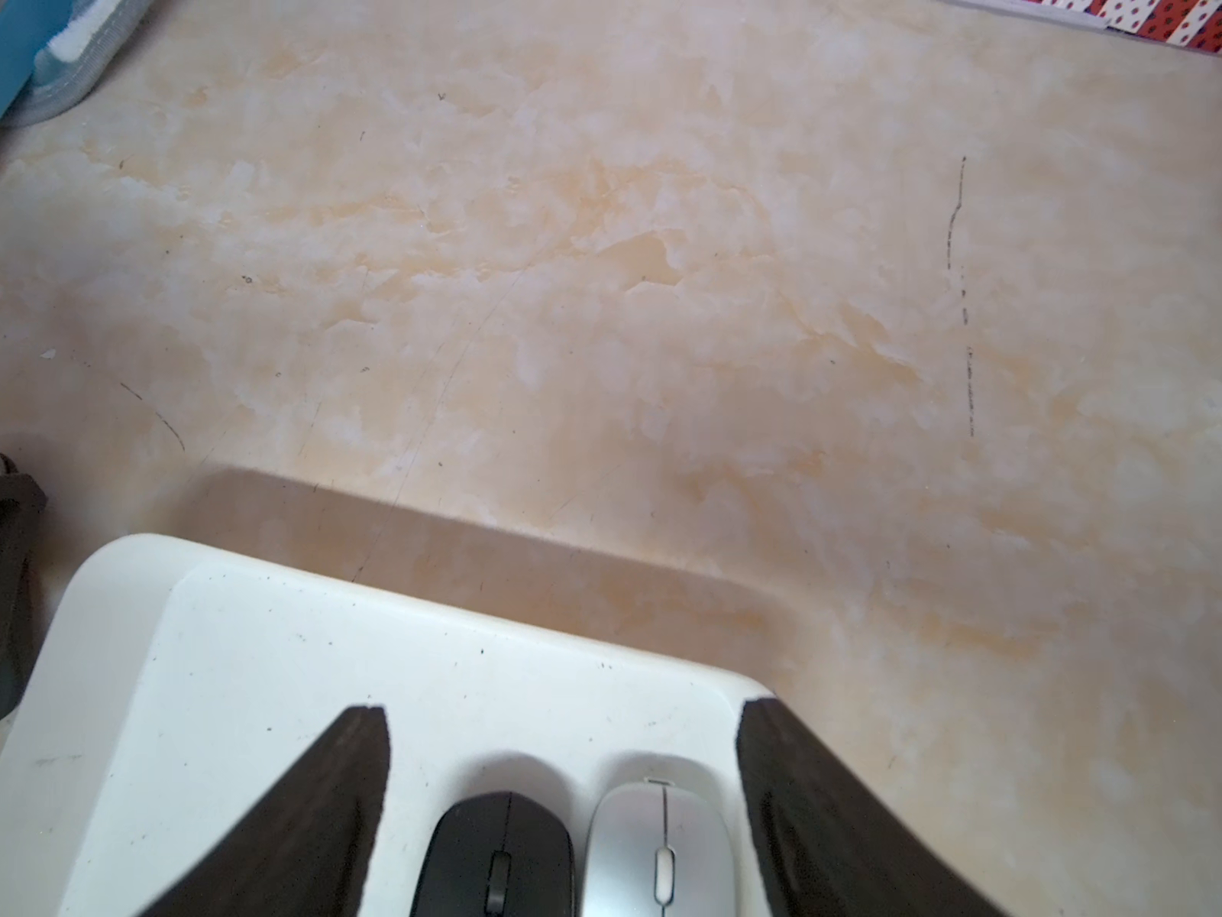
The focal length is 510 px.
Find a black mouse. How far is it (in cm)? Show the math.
Position in the image: (498, 861)
Opposite edges: (426, 854), (573, 854)
Size in pixels = 573 − 426 = 147 px
Real size ≈ 5.2 cm
Distance = focal length × real size ÷ size in pixels = 510 × 5.2 ÷ 147 = 18.0 cm
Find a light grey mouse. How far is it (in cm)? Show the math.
Position in the image: (661, 857)
Opposite edges: (587, 848), (731, 848)
Size in pixels = 731 − 587 = 144 px
Real size ≈ 5.3 cm
Distance = focal length × real size ÷ size in pixels = 510 × 5.3 ÷ 144 = 18.8 cm
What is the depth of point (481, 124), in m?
0.283
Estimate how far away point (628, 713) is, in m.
0.214
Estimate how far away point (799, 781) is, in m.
0.074
